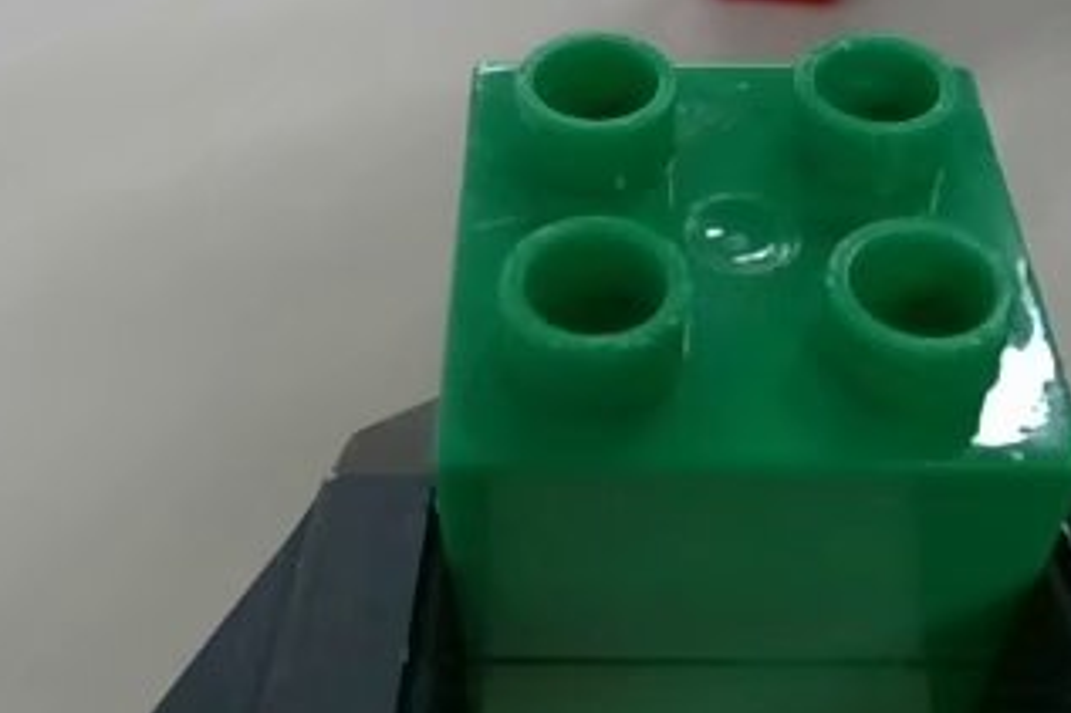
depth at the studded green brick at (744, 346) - 7.3 cm
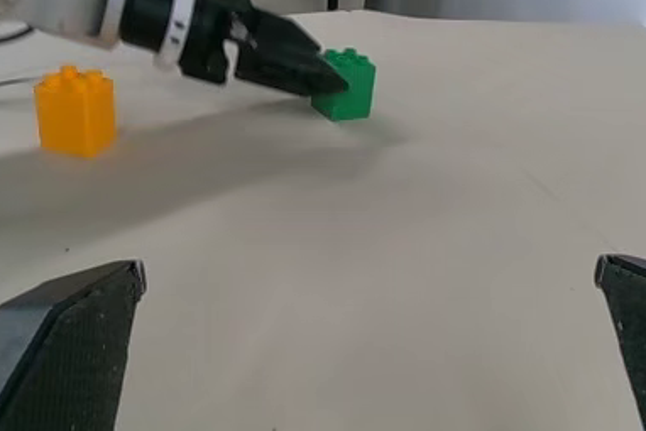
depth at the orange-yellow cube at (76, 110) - 35.5 cm
